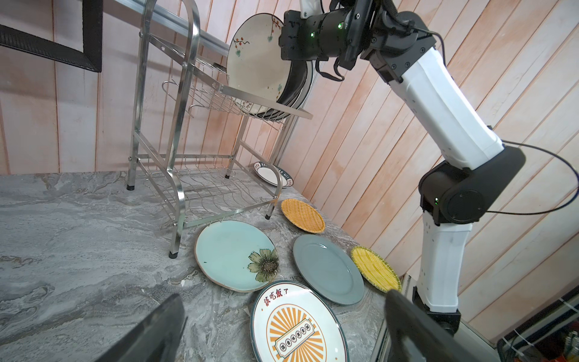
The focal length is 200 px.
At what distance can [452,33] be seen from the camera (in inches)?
25.18

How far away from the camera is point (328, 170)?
908 millimetres

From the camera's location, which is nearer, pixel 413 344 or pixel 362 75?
pixel 413 344

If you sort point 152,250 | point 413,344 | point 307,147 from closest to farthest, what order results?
point 413,344 → point 152,250 → point 307,147

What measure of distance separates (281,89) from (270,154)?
0.578m

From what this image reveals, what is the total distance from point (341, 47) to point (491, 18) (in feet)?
2.190

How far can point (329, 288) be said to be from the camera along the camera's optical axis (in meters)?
0.507

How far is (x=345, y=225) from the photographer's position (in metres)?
0.881

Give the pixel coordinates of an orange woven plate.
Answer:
[302,214]

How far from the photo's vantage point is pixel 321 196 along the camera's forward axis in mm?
937

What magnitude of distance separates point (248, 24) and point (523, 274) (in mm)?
968

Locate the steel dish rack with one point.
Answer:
(185, 131)

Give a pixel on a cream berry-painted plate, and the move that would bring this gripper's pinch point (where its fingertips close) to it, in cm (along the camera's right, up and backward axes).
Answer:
[254, 63], offset (-6.9, 31.0, -36.6)

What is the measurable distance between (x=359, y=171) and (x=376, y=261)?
328 mm

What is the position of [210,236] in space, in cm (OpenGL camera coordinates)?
(-17.2, -11.2, -47.0)

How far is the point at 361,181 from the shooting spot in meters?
0.831

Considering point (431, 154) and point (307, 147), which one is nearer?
point (431, 154)

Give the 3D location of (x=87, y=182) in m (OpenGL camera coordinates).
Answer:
(-0.452, 0.006, -0.465)

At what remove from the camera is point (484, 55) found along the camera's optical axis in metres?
0.604

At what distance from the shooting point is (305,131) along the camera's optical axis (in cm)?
96.2
